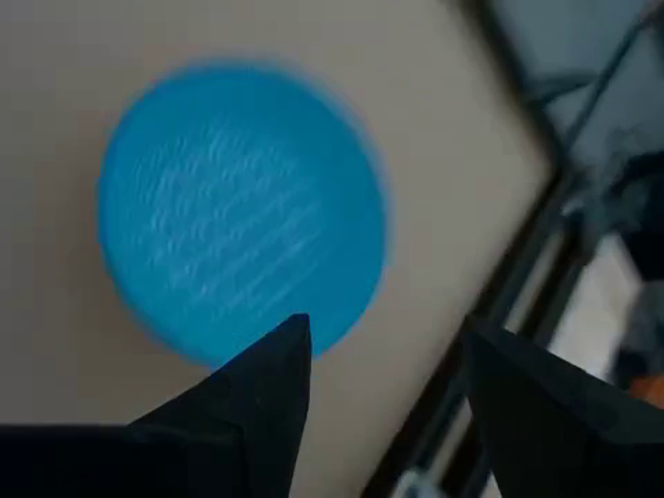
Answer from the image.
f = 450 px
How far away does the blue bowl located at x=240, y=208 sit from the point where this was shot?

About 0.173 m.

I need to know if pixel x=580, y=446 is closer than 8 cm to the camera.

Yes.

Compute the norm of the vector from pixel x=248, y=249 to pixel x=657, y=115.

About 3.104 m.

